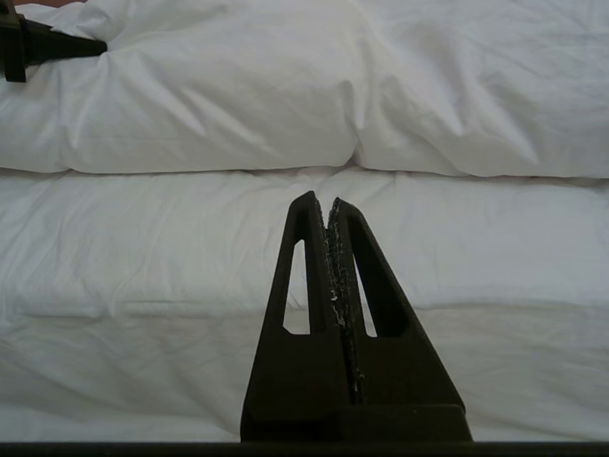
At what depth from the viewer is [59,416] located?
47.0cm

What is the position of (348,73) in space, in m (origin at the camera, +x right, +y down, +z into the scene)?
(0.040, -0.143, 0.379)

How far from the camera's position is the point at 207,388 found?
0.421m

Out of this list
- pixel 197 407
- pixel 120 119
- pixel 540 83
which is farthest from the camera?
pixel 197 407

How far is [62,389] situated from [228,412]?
0.179 meters

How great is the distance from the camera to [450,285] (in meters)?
0.362

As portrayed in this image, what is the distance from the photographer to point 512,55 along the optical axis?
360mm

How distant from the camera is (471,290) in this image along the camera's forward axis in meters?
0.361

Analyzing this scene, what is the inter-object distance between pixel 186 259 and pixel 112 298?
0.073 meters

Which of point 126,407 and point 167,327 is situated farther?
point 126,407

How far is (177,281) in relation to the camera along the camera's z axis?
0.362m

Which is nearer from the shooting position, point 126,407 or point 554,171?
point 554,171

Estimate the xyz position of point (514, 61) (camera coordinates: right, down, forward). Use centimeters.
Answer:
(18.3, -14.6, 36.0)

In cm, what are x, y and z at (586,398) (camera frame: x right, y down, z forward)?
(28.4, 17.2, 41.4)

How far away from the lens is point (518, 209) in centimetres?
40.4

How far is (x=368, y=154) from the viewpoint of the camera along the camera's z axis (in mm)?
406

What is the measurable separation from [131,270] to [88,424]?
0.244m

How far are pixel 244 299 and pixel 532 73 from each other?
0.320m

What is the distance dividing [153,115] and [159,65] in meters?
0.046

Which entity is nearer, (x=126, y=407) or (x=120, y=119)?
(x=120, y=119)

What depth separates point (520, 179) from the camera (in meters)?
0.435

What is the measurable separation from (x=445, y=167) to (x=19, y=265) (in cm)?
41.8

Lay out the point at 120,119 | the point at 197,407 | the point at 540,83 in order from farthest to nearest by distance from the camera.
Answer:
1. the point at 197,407
2. the point at 120,119
3. the point at 540,83
